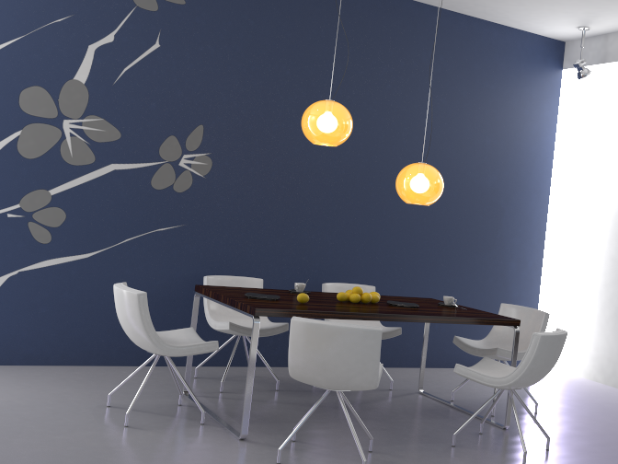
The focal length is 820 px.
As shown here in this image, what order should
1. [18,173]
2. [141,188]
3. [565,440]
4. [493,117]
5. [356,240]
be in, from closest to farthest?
[565,440]
[18,173]
[141,188]
[356,240]
[493,117]

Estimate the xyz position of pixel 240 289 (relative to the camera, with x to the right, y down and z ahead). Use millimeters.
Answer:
(-483, 406, 5864)

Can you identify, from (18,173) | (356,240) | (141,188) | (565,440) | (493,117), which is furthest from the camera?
(493,117)

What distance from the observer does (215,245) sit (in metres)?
6.94

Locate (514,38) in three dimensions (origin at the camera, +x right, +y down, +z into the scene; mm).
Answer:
(2112, -1990, 8189)

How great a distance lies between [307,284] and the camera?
24.1 feet

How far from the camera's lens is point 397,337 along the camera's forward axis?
25.6 ft

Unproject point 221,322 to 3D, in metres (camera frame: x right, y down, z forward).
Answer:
(-0.65, 0.67, 6.16)

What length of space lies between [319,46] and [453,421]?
3.44 meters

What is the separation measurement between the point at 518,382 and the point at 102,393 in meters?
2.79

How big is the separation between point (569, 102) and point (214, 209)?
4.30m

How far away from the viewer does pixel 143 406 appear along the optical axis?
5.49 metres

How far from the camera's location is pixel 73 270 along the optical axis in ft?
21.2

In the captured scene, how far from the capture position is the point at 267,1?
22.9ft

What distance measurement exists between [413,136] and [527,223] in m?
1.68

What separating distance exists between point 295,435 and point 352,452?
366 millimetres

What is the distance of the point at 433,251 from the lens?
26.0 feet

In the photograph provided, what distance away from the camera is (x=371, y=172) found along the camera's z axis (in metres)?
7.56

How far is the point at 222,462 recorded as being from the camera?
446cm

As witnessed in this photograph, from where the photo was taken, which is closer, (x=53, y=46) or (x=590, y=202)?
(x=53, y=46)

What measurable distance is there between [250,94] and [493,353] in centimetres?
295

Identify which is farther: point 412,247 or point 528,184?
point 528,184

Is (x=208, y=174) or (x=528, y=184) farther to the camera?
(x=528, y=184)
